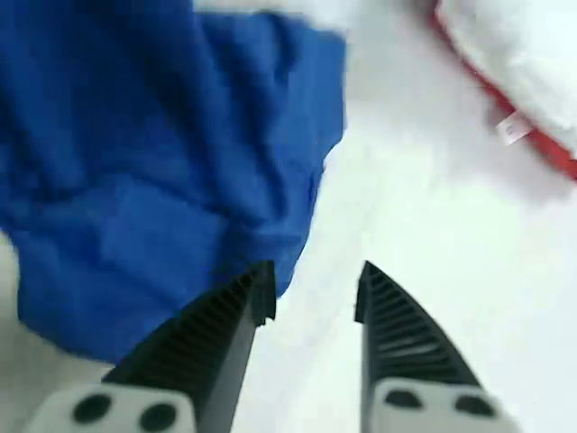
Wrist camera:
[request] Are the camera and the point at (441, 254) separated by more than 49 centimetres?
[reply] no
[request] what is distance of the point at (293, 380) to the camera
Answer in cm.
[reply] Approximately 23.4 centimetres.
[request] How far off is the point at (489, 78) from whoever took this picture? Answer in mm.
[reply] About 196 millimetres from the camera.
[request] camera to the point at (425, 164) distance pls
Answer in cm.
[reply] It's about 23.1 centimetres away.
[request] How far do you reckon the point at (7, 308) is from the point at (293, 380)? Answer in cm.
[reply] About 15.3 centimetres.
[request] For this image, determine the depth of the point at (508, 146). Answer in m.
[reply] Roughly 0.238 metres from the viewpoint.
